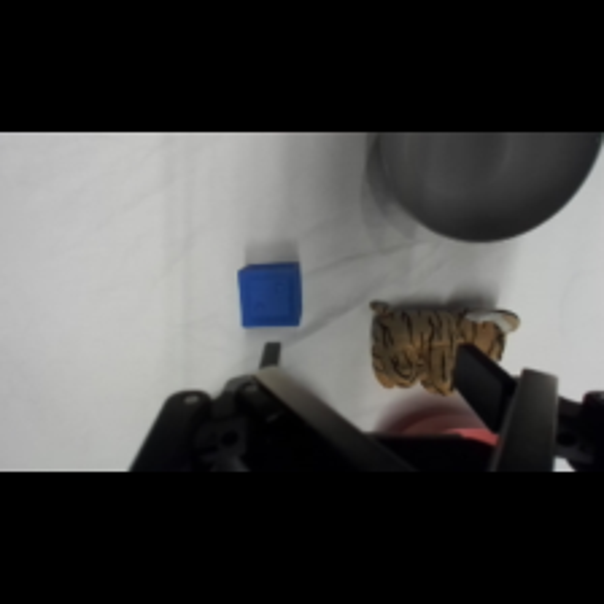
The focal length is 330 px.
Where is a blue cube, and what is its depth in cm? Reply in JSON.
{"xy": [270, 295], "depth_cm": 30.7}
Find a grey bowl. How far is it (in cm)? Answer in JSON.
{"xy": [459, 184], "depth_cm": 32.1}
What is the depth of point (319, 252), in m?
0.343
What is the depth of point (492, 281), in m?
0.345
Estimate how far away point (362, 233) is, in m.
0.338
